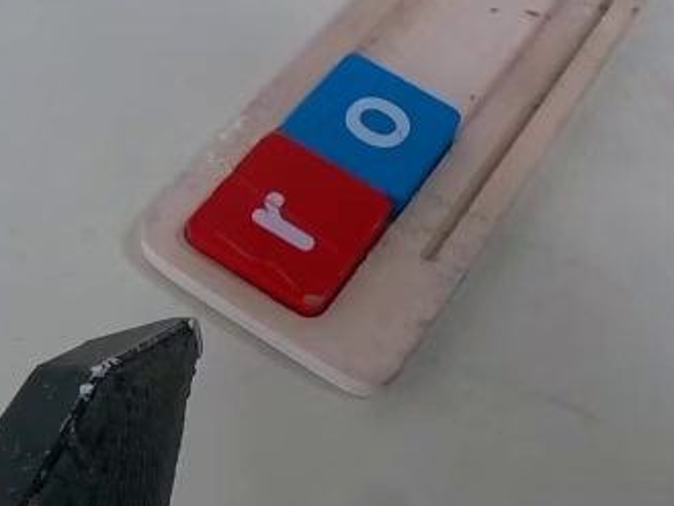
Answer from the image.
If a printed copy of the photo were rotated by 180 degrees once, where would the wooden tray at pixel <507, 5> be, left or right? Left
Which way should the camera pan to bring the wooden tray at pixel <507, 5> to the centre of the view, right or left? Right
